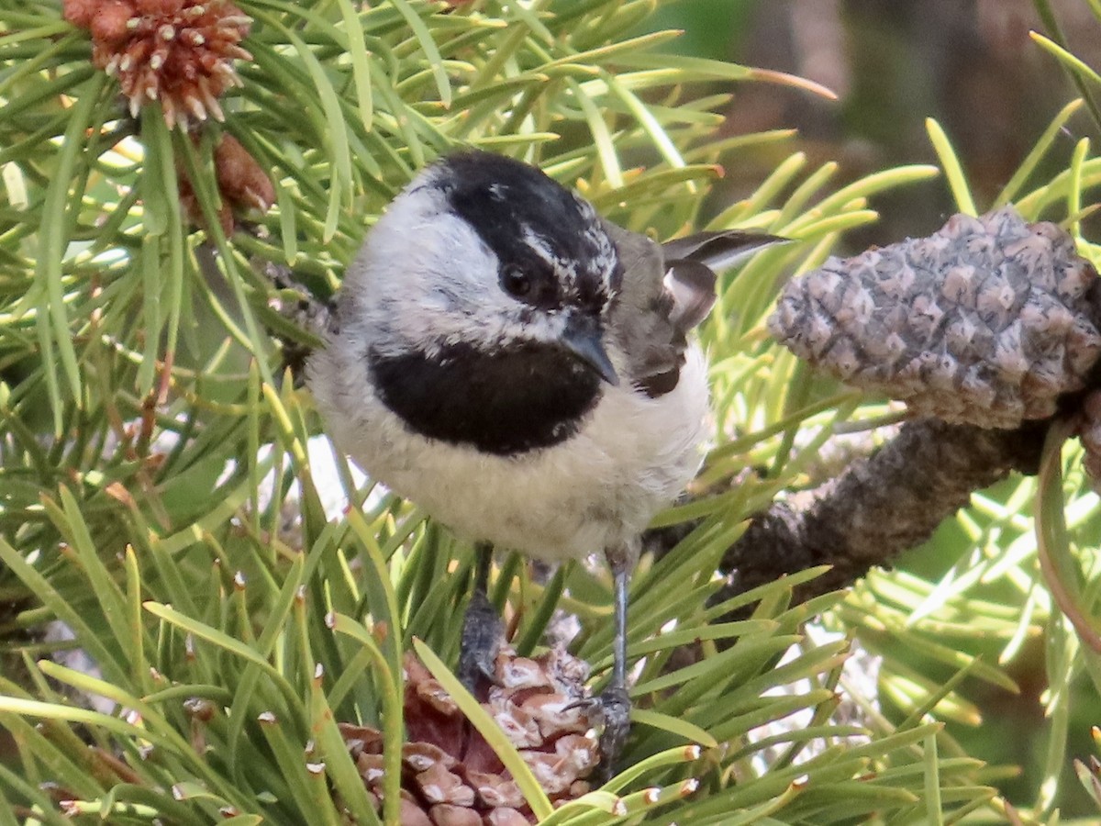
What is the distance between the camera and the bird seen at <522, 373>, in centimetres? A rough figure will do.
Approx. 29 cm.
